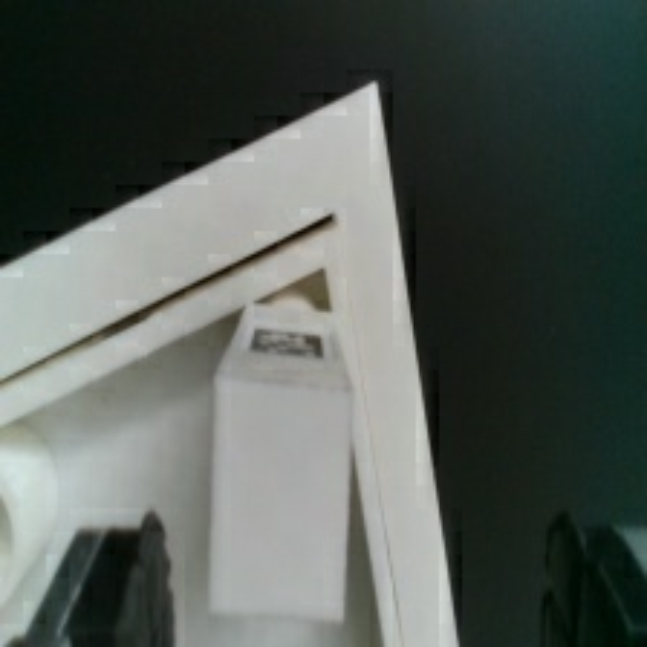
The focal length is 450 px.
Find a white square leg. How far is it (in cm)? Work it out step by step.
Position in the image: (281, 463)
Edges: (215, 457), (350, 461)
Size in the image = √((350 − 215)² + (461 − 457)²) = 135 px
Physical size ≈ 2.9 cm
Distance from the camera = focal length × physical size ÷ size in the image = 450 × 2.9 ÷ 135 = 9.7 cm
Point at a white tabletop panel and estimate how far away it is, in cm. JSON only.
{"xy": [116, 391], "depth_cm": 18.5}
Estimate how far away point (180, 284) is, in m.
0.157
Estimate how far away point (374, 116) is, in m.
0.157
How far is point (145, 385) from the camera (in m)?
0.186
